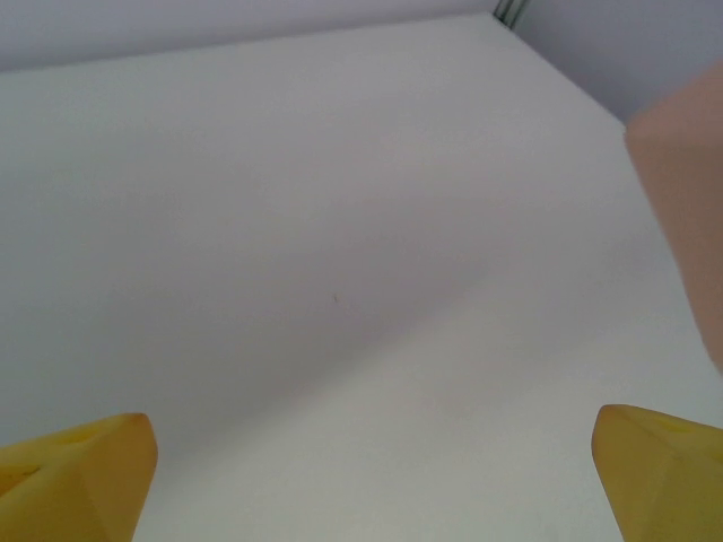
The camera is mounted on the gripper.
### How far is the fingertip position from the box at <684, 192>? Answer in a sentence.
The straight-line distance between the gripper tips and the box at <684, 192> is 3.1 inches.

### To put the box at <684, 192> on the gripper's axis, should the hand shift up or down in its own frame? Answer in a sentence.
In the end effector's frame, pointing straight at the box at <684, 192> requires the gripper to move up.

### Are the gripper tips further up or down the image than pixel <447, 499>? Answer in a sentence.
The gripper tips are further up in the image.

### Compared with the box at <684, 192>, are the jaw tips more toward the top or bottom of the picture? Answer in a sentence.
The jaw tips are closer to the bottom edge than the box at <684, 192>.

